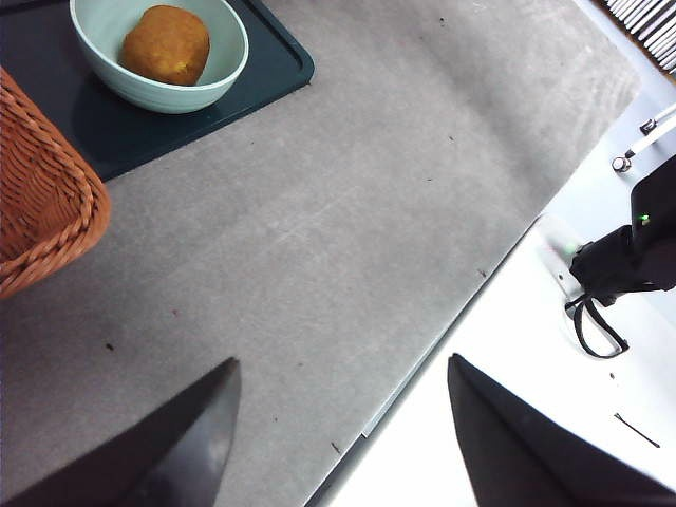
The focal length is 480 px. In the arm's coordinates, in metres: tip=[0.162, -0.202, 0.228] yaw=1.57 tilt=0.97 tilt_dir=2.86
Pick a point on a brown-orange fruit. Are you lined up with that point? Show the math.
Brown-orange fruit: at (165, 44)
Going straight down, the gripper lands at: (217, 476)
Gap right in the image ≈ -0.085 m
Gap up in the image ≈ 0.276 m
Image right, in the arm's axes = (cos(yaw), sin(yaw)) = (cos(1.57), sin(1.57)) = (0.001, 1.000)
Image up, in the arm's axes = (-sin(yaw), cos(yaw)) = (-1.000, 0.001)
Move = gap right × image right + gap up × image up = -0.085 × (0.001, 1.000) + 0.276 × (-1.000, 0.001) = (-0.276, -0.085) m
Target = tip + move = (0.162, -0.202) + (-0.276, -0.085) = (-0.114, -0.287) m
Length of the move = √((-0.276)² + (-0.085)²) = 0.289 m
Lined up (within 0.02 m)? 0.289 ≥ 0.02, so no
